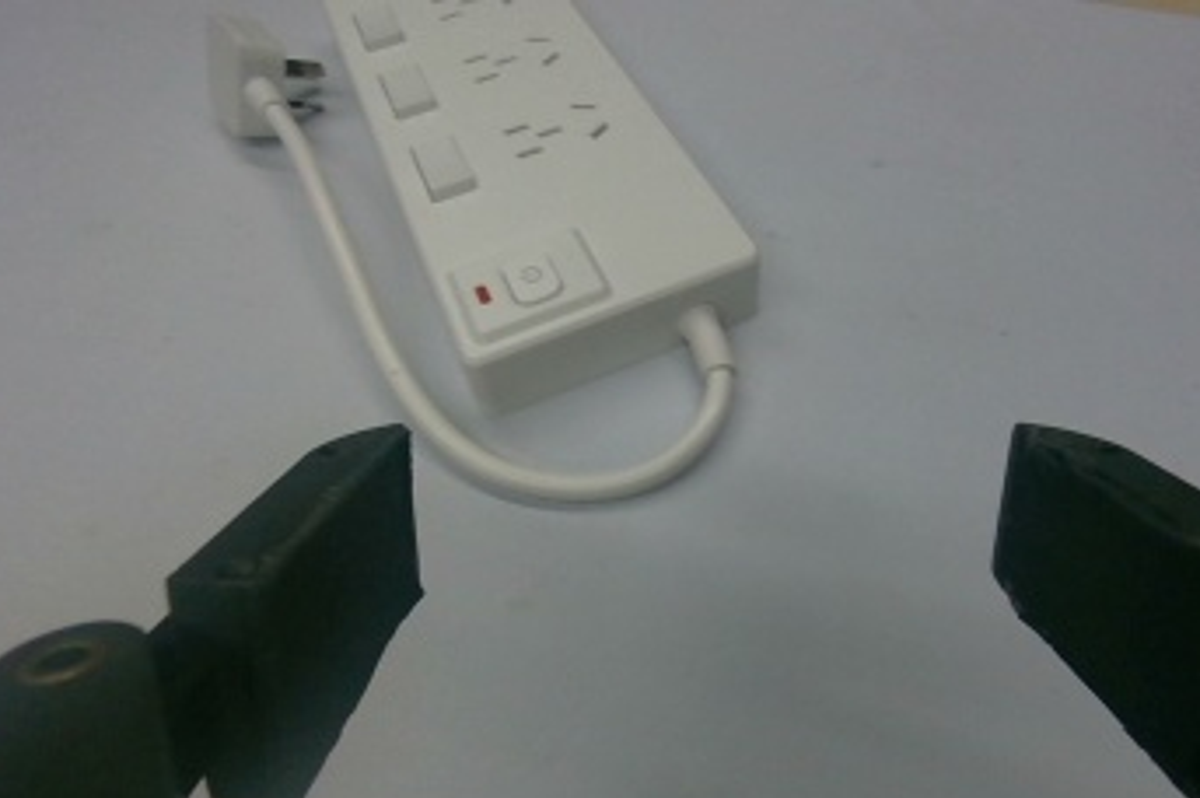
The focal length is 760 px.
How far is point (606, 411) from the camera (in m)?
0.211
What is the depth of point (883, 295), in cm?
23.0
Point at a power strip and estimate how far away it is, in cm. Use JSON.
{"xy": [582, 239], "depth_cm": 21.2}
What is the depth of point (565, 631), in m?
0.178
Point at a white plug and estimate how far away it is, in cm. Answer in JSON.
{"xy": [246, 57], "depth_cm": 25.9}
